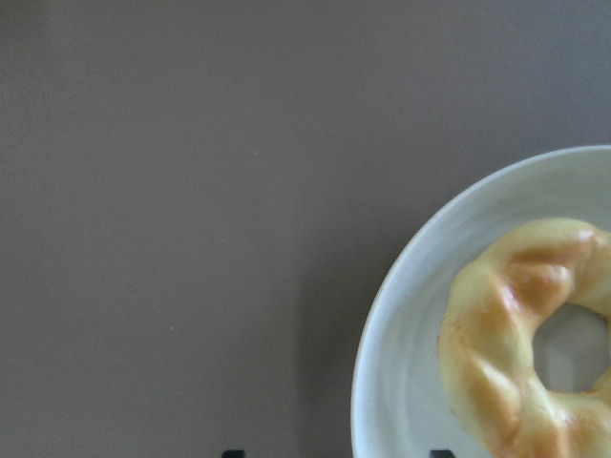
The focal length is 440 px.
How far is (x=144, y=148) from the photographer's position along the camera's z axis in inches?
7.62

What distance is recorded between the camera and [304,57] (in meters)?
0.198

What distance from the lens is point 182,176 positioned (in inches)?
7.58

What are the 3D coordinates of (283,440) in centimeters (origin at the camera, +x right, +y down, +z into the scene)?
(-0.9, 8.6, 18.3)

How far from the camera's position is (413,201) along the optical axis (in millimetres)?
193

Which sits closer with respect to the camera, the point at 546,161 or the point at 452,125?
the point at 546,161

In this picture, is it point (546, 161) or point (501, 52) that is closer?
point (546, 161)

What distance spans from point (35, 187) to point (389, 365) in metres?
0.167

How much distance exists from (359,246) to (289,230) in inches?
1.21

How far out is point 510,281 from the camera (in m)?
0.164

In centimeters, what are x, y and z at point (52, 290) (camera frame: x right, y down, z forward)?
(-10.7, 2.5, 18.7)

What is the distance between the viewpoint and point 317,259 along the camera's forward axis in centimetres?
19.0

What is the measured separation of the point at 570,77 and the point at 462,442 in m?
0.165

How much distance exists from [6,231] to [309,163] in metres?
0.133

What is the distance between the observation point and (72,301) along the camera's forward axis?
187 mm

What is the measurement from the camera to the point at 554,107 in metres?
0.197

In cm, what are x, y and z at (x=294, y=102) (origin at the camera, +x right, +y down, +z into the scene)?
(-0.5, -5.7, 19.6)

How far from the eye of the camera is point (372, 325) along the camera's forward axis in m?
0.167

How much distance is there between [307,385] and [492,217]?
0.102 meters

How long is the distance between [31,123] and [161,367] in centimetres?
12.1

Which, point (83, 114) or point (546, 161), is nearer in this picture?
point (546, 161)
